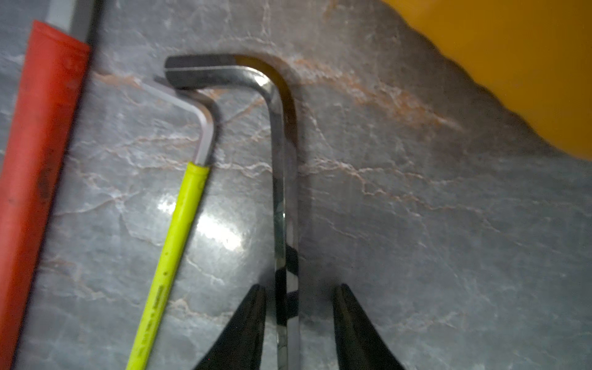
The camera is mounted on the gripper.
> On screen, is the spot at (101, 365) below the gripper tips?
yes
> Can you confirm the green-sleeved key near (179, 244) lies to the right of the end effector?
no
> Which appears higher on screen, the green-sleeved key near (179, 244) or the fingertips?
the green-sleeved key near (179, 244)
